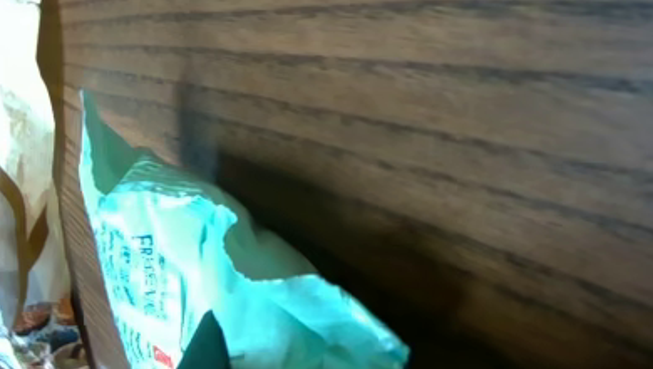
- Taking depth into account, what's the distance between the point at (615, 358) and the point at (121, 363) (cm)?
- 18.7 cm
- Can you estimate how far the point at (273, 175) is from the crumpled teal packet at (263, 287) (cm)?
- 2.9 cm
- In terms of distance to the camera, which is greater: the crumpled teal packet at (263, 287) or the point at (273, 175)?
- the point at (273, 175)
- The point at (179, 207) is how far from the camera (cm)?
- 9.4 cm
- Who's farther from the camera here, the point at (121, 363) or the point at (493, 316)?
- the point at (121, 363)
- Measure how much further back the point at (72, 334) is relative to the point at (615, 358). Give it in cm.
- 17.0 cm
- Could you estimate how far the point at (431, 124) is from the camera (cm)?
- 7.4 cm
